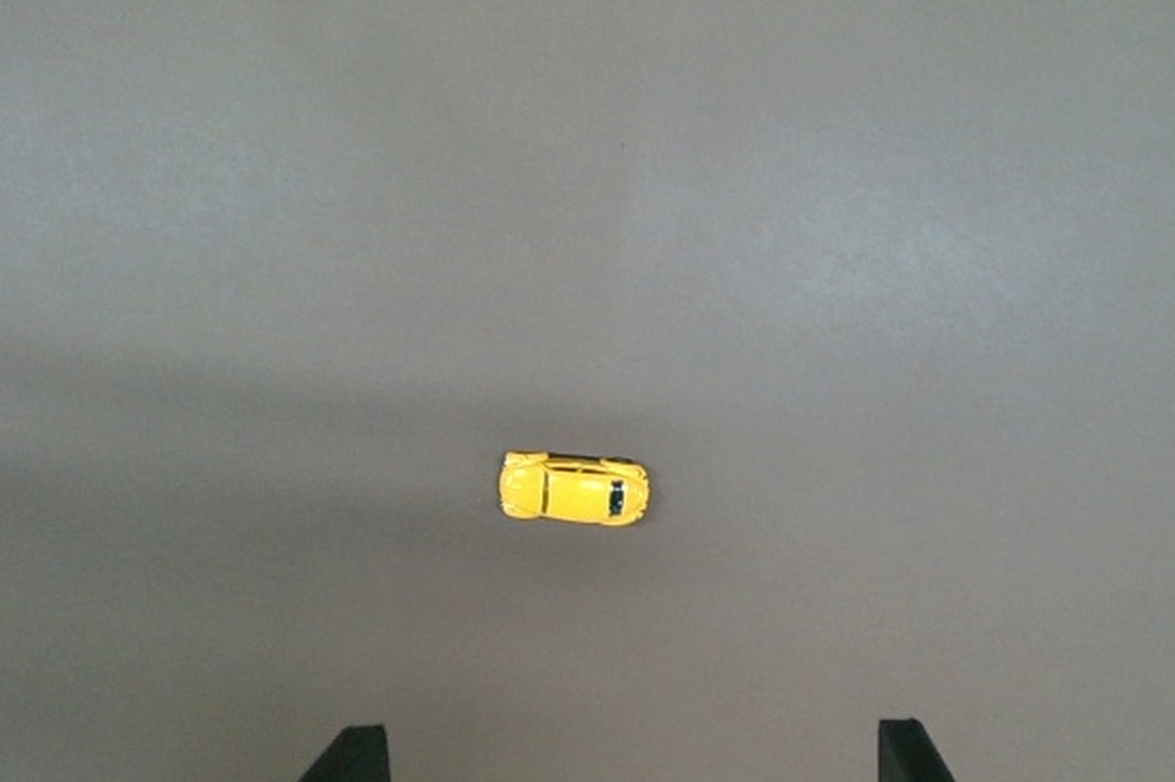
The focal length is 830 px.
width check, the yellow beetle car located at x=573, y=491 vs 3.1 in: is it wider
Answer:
No.
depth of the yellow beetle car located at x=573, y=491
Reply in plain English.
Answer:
I'd estimate 22.8 in.
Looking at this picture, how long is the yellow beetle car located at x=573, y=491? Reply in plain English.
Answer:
It's 4.2 in long.
